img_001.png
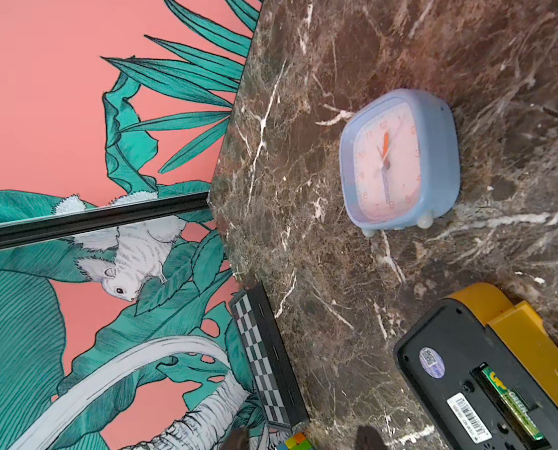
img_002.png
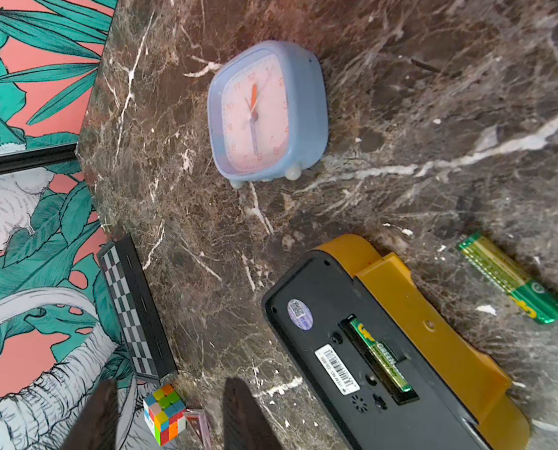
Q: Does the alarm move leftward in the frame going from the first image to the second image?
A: yes
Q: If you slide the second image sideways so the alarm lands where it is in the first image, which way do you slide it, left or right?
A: right
